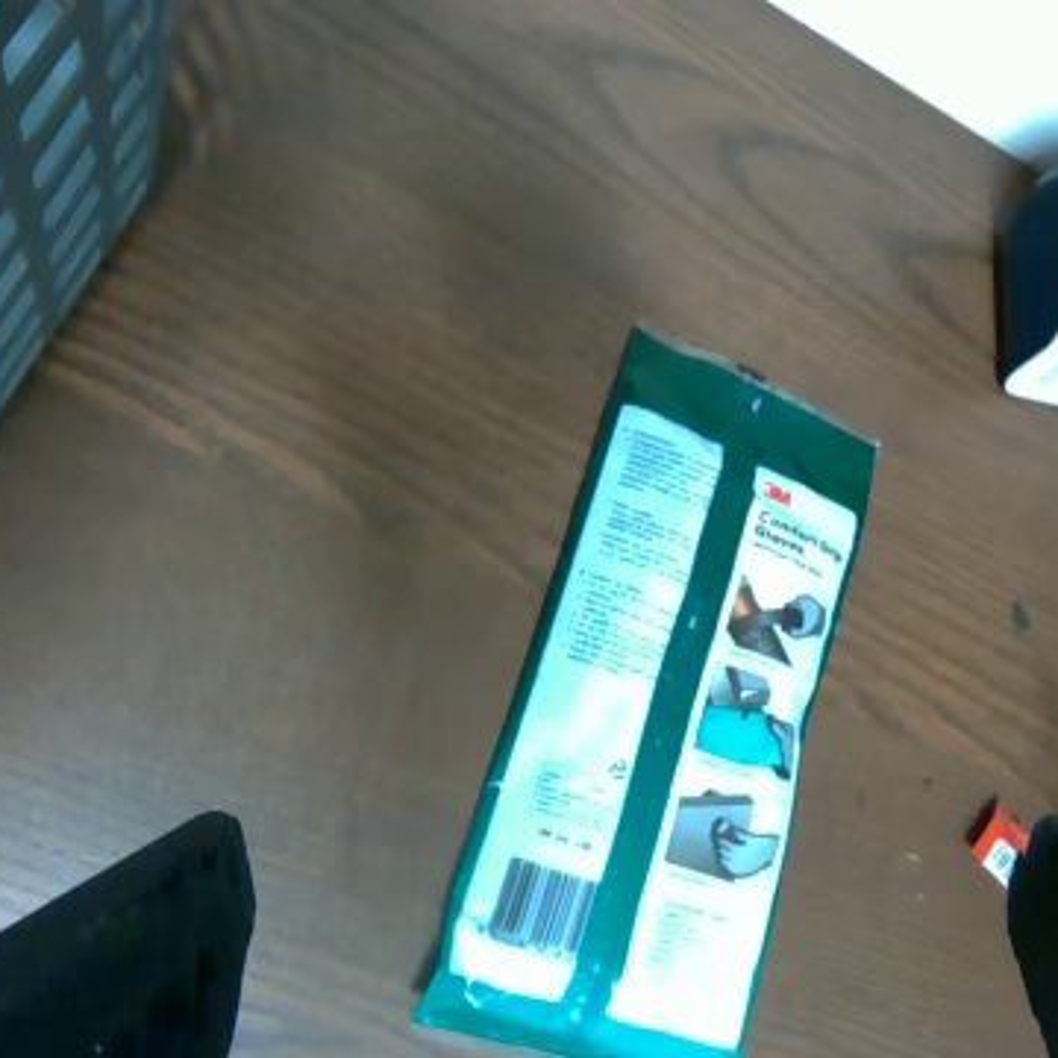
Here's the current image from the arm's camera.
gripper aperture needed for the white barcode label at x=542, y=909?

3cm

